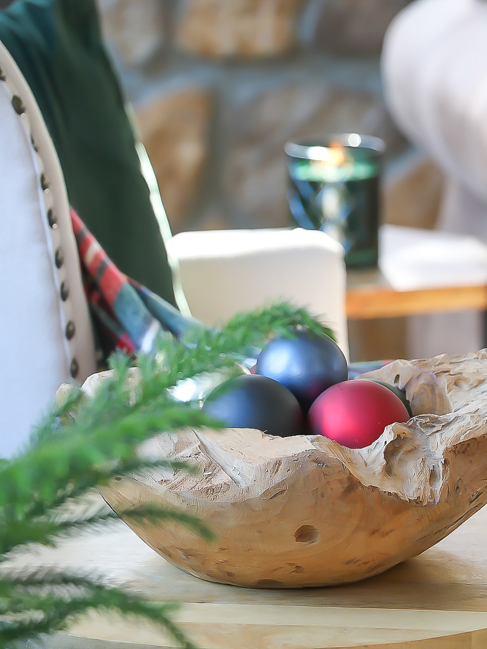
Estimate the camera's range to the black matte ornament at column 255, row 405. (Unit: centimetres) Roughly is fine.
84 cm.
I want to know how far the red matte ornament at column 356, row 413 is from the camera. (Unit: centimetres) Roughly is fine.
85 cm.
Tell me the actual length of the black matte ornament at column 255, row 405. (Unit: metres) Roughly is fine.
0.07 m.
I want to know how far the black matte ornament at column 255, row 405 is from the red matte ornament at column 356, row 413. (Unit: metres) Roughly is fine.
0.07 m.
